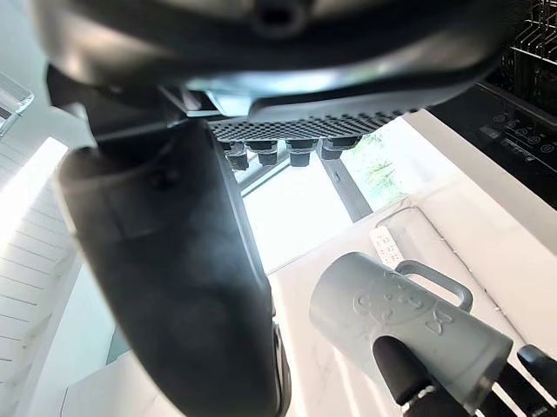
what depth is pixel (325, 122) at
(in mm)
It's 72 millimeters away.
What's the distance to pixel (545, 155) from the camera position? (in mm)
Close to 392 millimeters.
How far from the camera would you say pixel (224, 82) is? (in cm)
It's 4.6 centimeters away.
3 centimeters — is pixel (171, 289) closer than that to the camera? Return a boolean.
false
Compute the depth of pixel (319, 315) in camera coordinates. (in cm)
It's 20.7 centimeters away.
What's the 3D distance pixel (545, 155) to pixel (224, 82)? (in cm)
Best guess: 54.2 centimeters.
